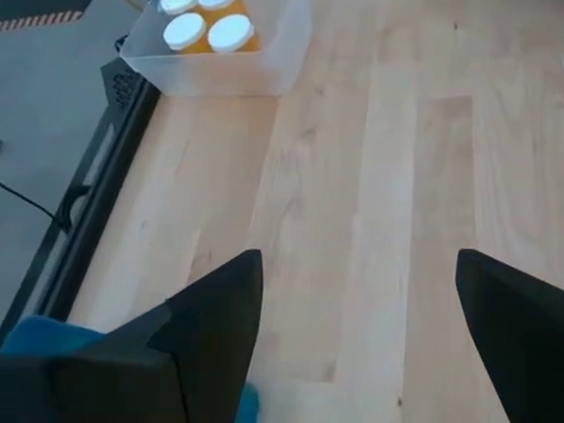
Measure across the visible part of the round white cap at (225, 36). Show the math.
Real size ≈ 4.5 cm
Edge pixels: (211, 46), (250, 20)
Size in the image = √((250 - 211)² + (46 - 20)²) = 47 px
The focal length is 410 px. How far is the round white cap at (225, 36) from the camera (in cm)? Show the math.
Depth = focal length · real size / size in the image = 410 · 4.5 / 47 = 39.3 cm
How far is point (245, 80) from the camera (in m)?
0.42
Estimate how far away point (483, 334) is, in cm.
9.3
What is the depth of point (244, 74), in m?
0.41
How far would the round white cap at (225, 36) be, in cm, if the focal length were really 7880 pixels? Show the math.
Depth = focal length · real size / size in the image = 7880 · 4.5 / 47 = 754.5 cm
